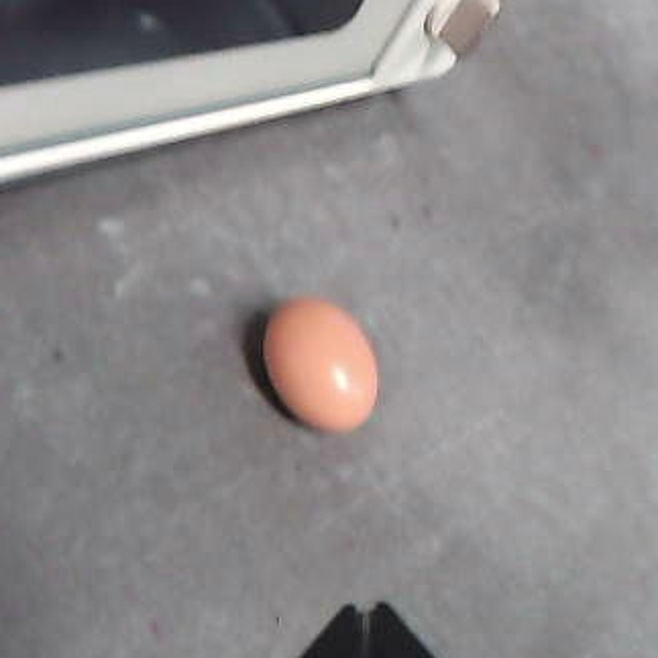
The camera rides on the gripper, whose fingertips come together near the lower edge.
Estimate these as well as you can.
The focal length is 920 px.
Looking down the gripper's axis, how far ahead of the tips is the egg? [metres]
Along the tool axis, the egg sits beyond the tool tip by 0.247 m.
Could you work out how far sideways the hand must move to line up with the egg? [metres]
The off-center distance of the egg from the gripper centerline is 0.021 m left.
